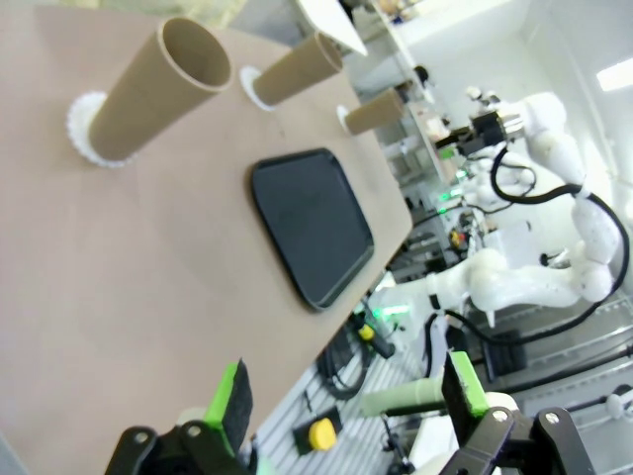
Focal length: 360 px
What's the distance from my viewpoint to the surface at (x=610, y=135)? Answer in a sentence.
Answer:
From the lens, the surface at (x=610, y=135) is about 3.05 meters away.
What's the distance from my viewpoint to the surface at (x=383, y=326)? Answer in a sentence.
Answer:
From the lens, the surface at (x=383, y=326) is about 1.02 meters away.
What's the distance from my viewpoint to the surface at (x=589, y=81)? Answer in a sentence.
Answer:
From the lens, the surface at (x=589, y=81) is about 3.01 meters away.
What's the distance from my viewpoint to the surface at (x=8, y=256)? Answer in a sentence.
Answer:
From the lens, the surface at (x=8, y=256) is about 0.23 meters away.
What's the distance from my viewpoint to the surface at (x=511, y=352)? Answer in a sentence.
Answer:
From the lens, the surface at (x=511, y=352) is about 3.23 meters away.
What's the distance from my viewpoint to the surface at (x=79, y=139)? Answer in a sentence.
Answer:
From the lens, the surface at (x=79, y=139) is about 0.31 meters away.
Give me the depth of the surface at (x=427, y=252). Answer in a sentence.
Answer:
The distance from the camera to the surface at (x=427, y=252) is 2.95 meters.
